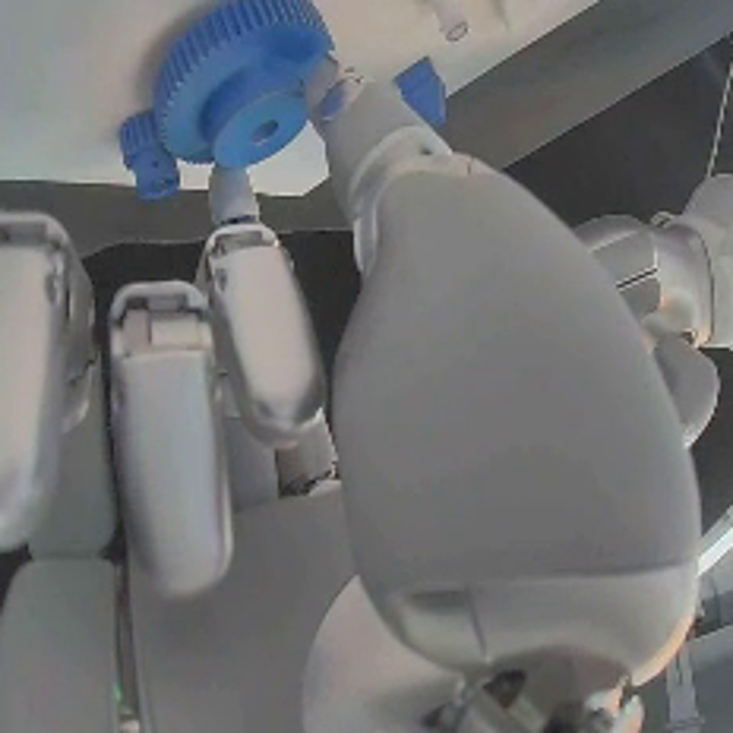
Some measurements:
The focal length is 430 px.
* **the point at (582, 90) depth:** 356 millimeters
* **depth at the gear at (248, 80):** 105 millimeters
* **deeper object, the point at (26, 191) vs the point at (33, 134):** The point at (26, 191)
* **the point at (453, 67) depth from viewpoint:** 198 millimeters
* **estimated depth of the point at (169, 162):** 127 millimeters
* **depth reading for the point at (513, 86):** 264 millimeters
* **the point at (263, 4) z-depth:** 94 millimeters
